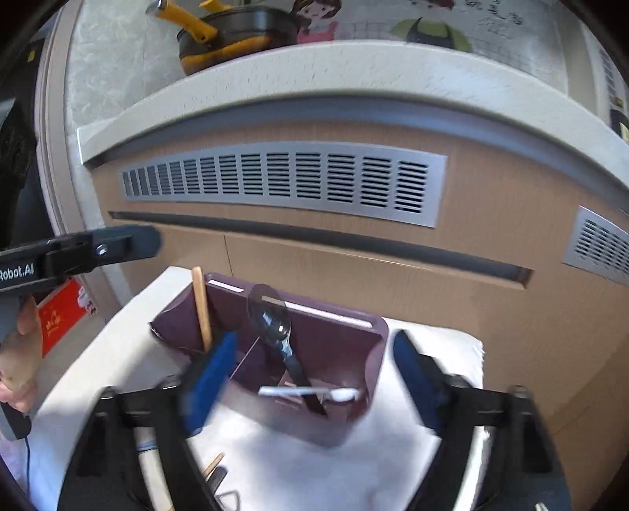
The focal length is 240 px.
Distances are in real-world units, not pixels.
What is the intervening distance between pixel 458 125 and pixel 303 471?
1.171ft

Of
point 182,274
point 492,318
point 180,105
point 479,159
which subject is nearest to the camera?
point 479,159

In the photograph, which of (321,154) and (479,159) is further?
(321,154)

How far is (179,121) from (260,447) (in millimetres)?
415

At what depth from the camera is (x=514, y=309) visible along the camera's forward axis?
24.3cm

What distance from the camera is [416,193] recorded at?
0.230m

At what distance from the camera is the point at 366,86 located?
0.552 ft

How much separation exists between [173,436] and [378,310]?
306mm

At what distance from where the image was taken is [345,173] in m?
0.245

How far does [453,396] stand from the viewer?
6.8cm

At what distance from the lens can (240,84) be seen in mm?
199

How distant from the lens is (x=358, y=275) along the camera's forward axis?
0.310 meters

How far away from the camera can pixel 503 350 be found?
0.923ft

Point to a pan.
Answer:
(235, 35)

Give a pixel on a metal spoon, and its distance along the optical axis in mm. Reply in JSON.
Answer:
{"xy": [271, 314], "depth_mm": 185}

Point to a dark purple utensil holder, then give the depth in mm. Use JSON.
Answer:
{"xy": [334, 346], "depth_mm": 196}

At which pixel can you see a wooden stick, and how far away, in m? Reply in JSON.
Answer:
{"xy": [202, 307], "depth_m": 0.218}

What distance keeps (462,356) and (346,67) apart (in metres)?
0.344

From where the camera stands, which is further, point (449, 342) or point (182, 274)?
point (182, 274)

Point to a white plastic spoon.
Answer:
(314,392)

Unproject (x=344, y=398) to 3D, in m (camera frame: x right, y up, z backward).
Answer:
(0.032, -0.132, -0.216)

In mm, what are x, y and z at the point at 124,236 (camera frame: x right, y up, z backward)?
(-103, 17, -103)

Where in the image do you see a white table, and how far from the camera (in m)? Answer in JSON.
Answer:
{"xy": [117, 346], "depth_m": 0.266}
